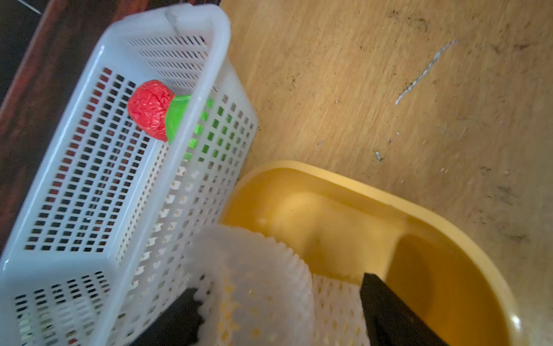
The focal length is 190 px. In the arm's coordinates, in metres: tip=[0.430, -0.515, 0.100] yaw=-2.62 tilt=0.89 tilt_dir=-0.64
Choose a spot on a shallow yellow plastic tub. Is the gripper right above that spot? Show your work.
Shallow yellow plastic tub: at (352, 228)
Going straight down, the gripper lands at: (322, 269)
Offset right in the image ≈ 0.027 m
Offset up in the image ≈ 0.028 m
Image right, in the arm's axes = (cos(yaw), sin(yaw)) = (cos(-2.62), sin(-2.62)) = (-0.867, -0.498)
Image up, in the arm's axes = (-sin(yaw), cos(yaw)) = (0.498, -0.867)
Move = offset right × image right + offset up × image up = 0.027 × (-0.867, -0.498) + 0.028 × (0.498, -0.867) = (-0.009, -0.038) m
Target = tip + move = (0.430, -0.515) + (-0.009, -0.038) = (0.421, -0.553) m
Length of the move = √((-0.009)² + (-0.038)²) = 0.039 m
Lined up (within 0.02 m)? 0.039 ≥ 0.02, so no
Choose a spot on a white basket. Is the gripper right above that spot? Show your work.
White basket: at (118, 201)
Going straight down, the gripper lands at: (322, 269)
Offset right in the image ≈ -0.298 m
Offset up in the image ≈ 0.075 m
Image right, in the arm's axes = (cos(yaw), sin(yaw)) = (cos(-2.62), sin(-2.62)) = (-0.867, -0.498)
Image up, in the arm's axes = (-sin(yaw), cos(yaw)) = (0.498, -0.867)
Move = offset right × image right + offset up × image up = -0.298 × (-0.867, -0.498) + 0.075 × (0.498, -0.867) = (0.296, 0.083) m
Target = tip + move = (0.430, -0.515) + (0.296, 0.083) = (0.726, -0.432) m
Length of the move = √(0.296² + 0.083²) = 0.307 m
Lined up (within 0.02 m)? 0.307 ≥ 0.02, so no
